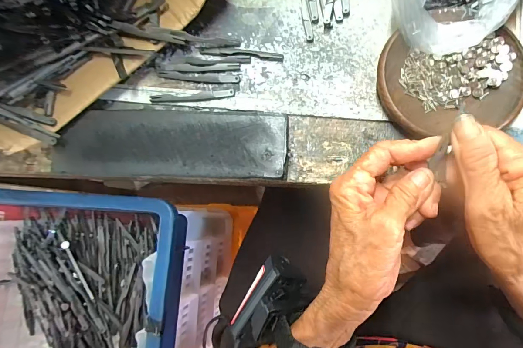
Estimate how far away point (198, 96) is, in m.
0.29
